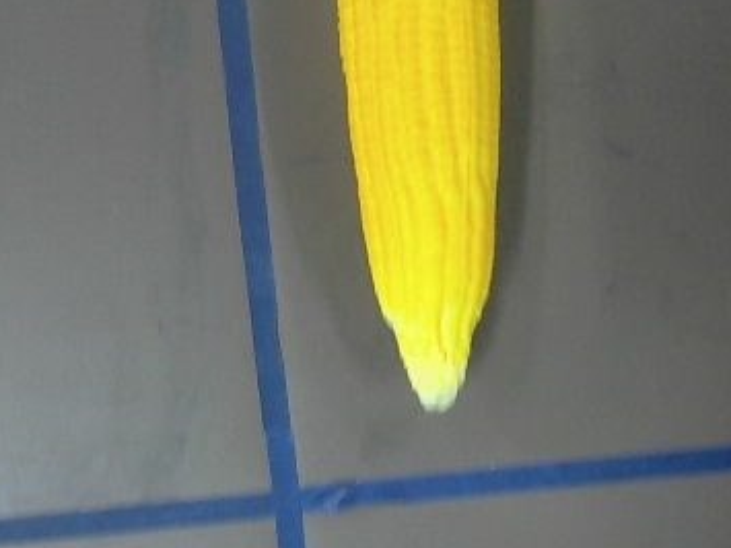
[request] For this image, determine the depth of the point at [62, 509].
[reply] The camera is separated from the point at [62, 509] by 34.7 centimetres.
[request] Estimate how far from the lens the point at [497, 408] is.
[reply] Seen from the camera, the point at [497, 408] lies at a depth of 34.7 centimetres.
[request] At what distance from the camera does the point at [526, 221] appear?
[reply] The point at [526, 221] sits 34.2 centimetres from the camera.
